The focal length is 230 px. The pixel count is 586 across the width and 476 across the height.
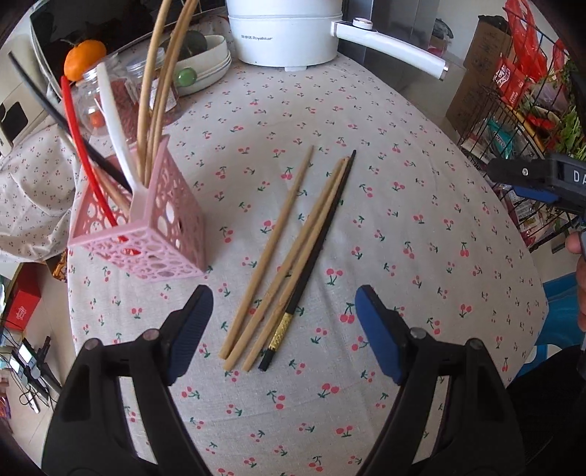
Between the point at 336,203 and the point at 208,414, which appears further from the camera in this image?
the point at 336,203

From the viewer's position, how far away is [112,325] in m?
0.17

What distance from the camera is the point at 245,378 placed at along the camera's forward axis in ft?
0.50

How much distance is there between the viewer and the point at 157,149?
0.13 meters

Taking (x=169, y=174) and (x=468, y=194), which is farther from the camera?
(x=468, y=194)

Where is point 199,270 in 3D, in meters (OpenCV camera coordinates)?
(-0.071, 0.034, 0.181)

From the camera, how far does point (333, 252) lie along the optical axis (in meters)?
0.20

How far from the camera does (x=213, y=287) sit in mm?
187

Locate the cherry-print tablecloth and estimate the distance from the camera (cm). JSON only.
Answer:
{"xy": [403, 205], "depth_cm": 21.7}

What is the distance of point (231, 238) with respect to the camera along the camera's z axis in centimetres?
20.7

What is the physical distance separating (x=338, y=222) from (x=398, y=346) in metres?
0.15

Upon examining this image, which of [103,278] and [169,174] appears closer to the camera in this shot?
[169,174]

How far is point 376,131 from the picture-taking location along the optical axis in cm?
27.1

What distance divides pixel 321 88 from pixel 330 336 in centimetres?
35.9

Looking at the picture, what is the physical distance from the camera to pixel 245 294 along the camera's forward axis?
180 millimetres

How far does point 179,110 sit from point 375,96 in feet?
1.06

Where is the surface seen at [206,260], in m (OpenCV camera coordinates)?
(-0.071, 0.028, 0.198)

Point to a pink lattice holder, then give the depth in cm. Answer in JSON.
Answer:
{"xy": [154, 234], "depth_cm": 11.6}

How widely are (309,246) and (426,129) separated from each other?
277 millimetres
